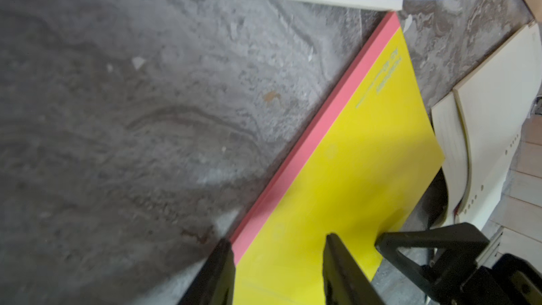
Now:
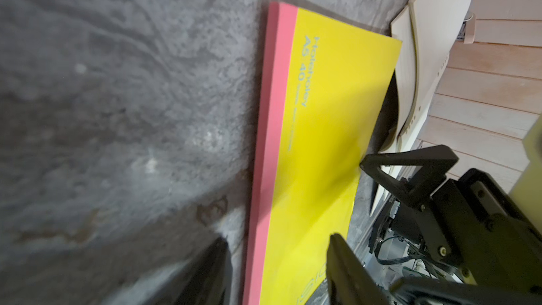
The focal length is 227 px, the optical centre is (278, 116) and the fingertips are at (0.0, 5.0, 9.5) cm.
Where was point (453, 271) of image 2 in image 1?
out of view
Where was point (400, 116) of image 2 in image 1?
[450, 193]
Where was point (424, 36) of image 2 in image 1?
[476, 117]
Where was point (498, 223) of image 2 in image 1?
out of view
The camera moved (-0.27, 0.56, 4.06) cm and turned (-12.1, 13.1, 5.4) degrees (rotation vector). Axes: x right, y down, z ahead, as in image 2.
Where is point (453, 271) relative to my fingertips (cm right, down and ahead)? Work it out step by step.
Same point in image 1: out of view, so can't triangulate
Estimated depth ≈ 18.1 cm
Right of the camera ≈ 14.0 cm
Down from the camera ≈ 11.6 cm
Offset = (right, down, depth) − fingertips = (14.0, 11.6, 18.1) − (0.0, 5.0, 9.5) = (14.0, 6.6, 8.6) cm
Between the fingers? no
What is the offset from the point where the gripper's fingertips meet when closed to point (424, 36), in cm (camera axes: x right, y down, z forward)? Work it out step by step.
Same point in image 1: (476, 117)
Lens distortion: small
Without the rotation = (476, 117) rotated by (12.1, -13.1, -5.4) degrees = (400, 57)
Shift in x = 400 − 424 = -24 px
Pixels from centre = 400 − 278 = 122 px
Depth = (focal length × move right − pixels from centre × move ahead) ÷ shift = (227 × (-0.27) − 122 × 4.06) ÷ (-24) = (-61.29 − 495.32) ÷ (-24) = -556.61 ÷ (-24) = 23.2 cm
Right of the camera ≈ 15.0 cm
Down from the camera ≈ -7.6 cm
Offset = (right, down, depth) − fingertips = (15.0, -7.6, 23.2) − (0.0, 5.0, 9.5) = (15.0, -12.6, 13.7) cm
Between the fingers? no
